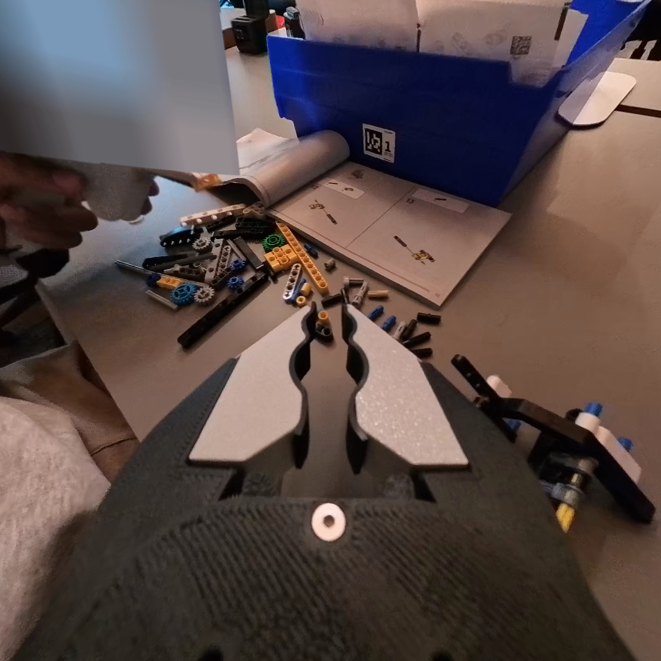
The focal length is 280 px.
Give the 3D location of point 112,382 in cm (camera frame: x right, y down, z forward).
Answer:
(-15.7, 3.7, 20.0)

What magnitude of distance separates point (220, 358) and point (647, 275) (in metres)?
0.315

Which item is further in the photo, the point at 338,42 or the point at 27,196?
the point at 338,42

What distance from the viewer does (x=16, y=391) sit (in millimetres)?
252

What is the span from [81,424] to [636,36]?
258.6cm

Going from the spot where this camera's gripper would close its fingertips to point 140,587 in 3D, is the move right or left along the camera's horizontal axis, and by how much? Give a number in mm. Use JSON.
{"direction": "left", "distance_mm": 29}

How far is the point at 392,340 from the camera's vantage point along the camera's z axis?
10.5 cm

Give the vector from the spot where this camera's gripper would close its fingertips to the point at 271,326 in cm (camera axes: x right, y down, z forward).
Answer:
(-4.5, 1.1, 6.0)

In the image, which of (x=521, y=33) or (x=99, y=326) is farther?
(x=99, y=326)

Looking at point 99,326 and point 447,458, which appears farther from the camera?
point 99,326

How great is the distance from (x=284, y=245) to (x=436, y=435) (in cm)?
21.9

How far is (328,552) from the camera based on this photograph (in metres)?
0.046

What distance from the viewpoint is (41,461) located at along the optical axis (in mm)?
156

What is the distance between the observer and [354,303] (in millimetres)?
209

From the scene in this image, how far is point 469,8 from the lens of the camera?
17.2 cm

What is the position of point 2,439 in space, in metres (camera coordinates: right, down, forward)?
(-0.182, 0.060, 0.154)

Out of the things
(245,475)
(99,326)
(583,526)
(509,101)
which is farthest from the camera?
(99,326)

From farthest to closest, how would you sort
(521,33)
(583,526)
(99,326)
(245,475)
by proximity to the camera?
(99,326), (521,33), (583,526), (245,475)

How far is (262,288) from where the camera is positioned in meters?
0.235

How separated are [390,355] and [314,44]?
1.031 ft

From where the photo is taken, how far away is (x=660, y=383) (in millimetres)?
160

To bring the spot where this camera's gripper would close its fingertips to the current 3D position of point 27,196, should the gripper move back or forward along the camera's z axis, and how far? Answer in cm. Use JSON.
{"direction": "forward", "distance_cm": 4.7}

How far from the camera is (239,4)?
2610 millimetres

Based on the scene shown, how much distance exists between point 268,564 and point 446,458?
0.140ft

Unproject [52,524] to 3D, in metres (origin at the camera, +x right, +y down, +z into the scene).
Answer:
(-0.140, 0.098, 0.139)

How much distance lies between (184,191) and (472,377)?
1.204 feet

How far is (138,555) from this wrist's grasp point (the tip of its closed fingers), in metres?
0.123
